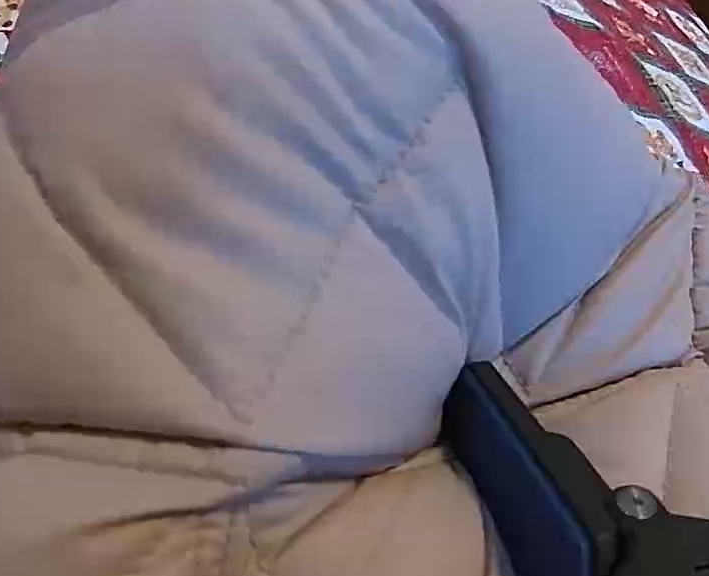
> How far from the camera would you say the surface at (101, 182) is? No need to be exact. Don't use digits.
Eight centimetres.
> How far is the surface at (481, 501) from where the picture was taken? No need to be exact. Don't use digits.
Ten centimetres.
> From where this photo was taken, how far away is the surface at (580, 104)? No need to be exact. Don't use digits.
Twelve centimetres.
